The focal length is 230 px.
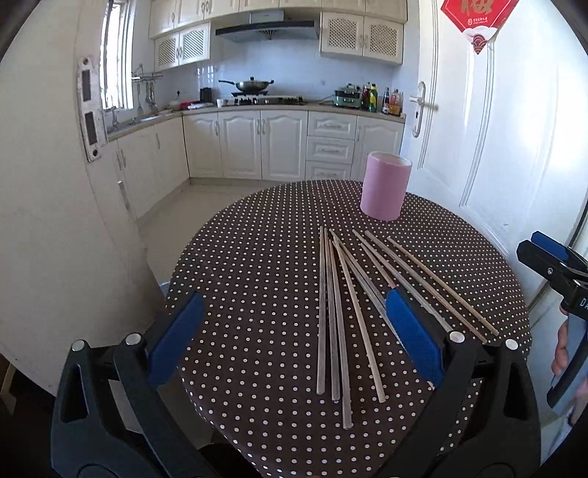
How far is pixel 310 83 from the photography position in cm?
204.4

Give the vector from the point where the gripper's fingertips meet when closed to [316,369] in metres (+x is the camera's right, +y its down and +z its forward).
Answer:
(0.020, 0.102, 0.058)

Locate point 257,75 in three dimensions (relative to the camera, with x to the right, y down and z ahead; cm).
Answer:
(-41.3, -162.0, 202.2)

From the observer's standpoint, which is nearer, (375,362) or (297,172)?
(375,362)

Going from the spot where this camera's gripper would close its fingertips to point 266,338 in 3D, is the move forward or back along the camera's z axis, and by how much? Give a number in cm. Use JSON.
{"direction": "forward", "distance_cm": 8.7}

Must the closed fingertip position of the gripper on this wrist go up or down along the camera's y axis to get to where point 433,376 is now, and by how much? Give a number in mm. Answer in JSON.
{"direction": "down", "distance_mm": 20}

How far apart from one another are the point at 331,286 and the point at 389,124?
6.279 feet

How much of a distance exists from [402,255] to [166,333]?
13.69 inches

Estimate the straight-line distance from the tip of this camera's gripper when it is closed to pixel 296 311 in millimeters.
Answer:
134

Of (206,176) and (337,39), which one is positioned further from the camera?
(206,176)

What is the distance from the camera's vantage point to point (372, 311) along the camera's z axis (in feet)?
0.822

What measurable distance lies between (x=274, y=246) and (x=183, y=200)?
1.833m

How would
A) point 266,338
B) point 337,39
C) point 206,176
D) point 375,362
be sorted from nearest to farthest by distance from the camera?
point 375,362 < point 266,338 < point 337,39 < point 206,176

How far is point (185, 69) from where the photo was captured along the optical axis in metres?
1.984

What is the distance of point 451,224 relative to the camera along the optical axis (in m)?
0.426

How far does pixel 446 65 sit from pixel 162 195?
2.148m

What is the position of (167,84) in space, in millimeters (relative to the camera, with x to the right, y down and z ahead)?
(-1576, -1753, 2048)

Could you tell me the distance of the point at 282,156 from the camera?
2052 mm

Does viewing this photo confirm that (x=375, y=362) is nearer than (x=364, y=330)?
Yes

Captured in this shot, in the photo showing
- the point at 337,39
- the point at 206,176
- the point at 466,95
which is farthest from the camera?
the point at 206,176

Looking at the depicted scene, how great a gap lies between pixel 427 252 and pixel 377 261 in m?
0.111

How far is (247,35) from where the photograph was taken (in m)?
1.574

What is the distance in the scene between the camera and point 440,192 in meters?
0.727

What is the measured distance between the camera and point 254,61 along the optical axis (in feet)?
6.350

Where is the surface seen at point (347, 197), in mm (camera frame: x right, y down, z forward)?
(114, -68, 504)

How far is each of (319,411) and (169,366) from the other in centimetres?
15.1

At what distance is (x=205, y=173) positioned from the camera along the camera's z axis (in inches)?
87.73
